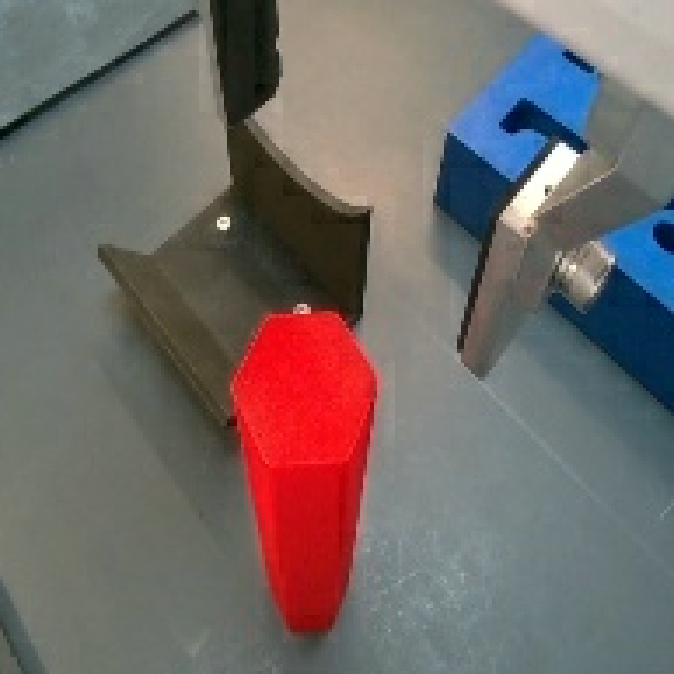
> Between point (85, 96) and point (221, 354), what's the distance in cm? Number only.
22.9
> Between point (382, 501) and point (85, 654), what's the distance in cm? Number only.
15.5
> Between point (8, 368) and point (403, 644), what's the distance in cm? Number only.
25.4
> Report the depth value at point (221, 354). (Unit: cm) Number only.
31.7
> Is point (403, 644) less than 70 centimeters from the camera? Return a boolean.
True
